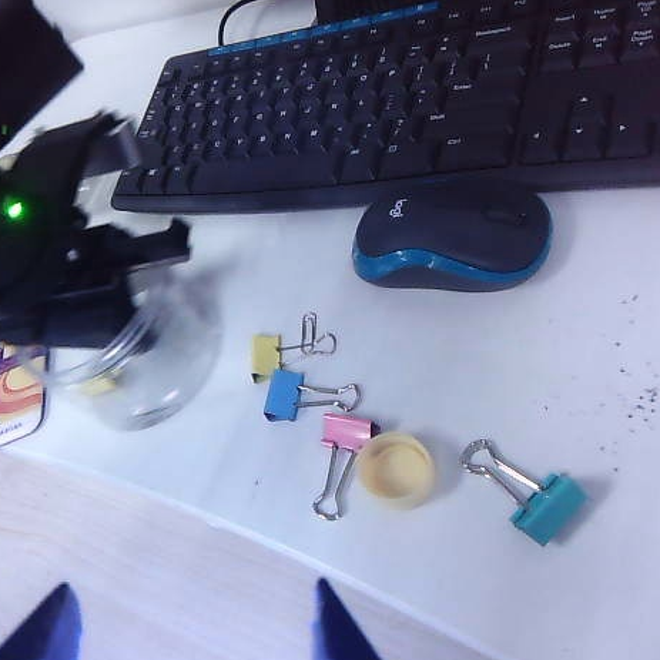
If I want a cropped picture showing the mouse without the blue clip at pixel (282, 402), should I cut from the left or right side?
left
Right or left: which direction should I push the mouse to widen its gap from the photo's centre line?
right
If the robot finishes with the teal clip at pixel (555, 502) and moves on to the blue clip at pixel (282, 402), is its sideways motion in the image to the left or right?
left
